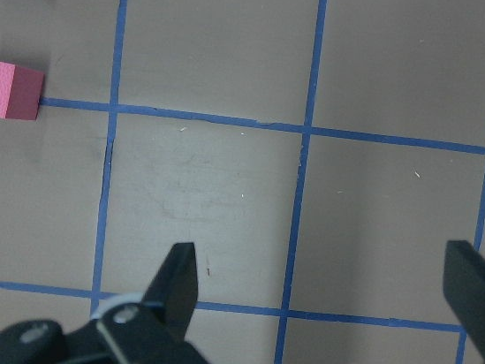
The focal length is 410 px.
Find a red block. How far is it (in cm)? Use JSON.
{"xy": [20, 92], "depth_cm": 46.7}
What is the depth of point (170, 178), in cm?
51.6
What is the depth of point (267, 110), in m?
0.515
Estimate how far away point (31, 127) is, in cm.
50.5
